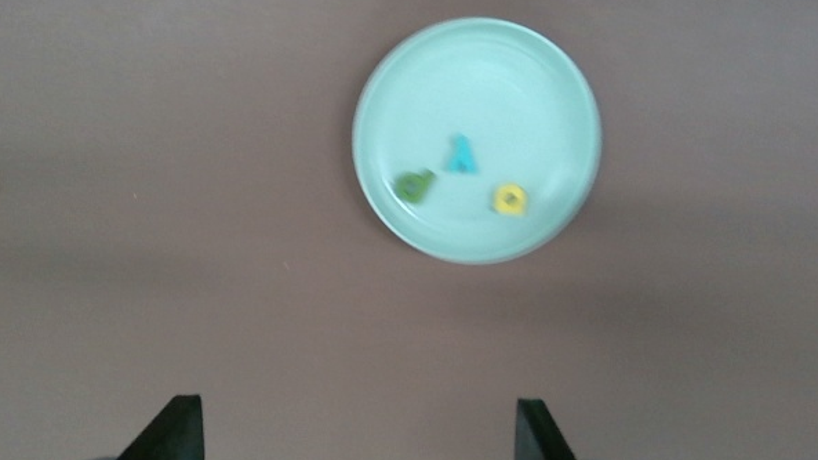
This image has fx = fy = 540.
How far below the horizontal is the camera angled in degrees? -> 74
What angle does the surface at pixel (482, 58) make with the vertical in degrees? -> 78
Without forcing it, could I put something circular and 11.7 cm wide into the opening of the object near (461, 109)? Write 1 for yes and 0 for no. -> 1
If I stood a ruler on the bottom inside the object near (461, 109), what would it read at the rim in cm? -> 2.0
